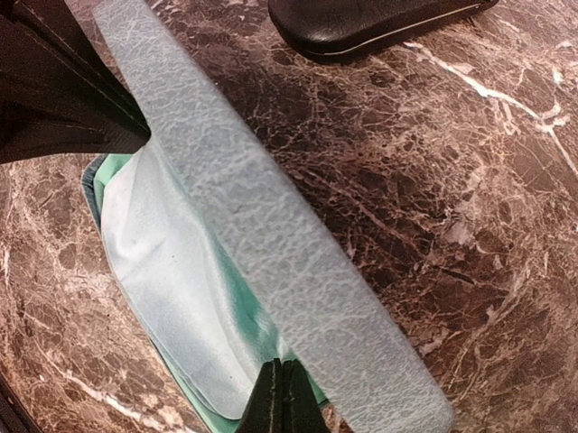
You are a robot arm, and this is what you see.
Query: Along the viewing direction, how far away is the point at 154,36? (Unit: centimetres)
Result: 6.7 centimetres
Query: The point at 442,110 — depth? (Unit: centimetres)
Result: 13.7 centimetres
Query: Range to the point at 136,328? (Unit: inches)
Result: 5.5 inches
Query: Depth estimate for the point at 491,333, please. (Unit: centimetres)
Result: 11.1 centimetres
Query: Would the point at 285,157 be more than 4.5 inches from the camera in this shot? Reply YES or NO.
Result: YES
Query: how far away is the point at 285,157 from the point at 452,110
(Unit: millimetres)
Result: 91 millimetres
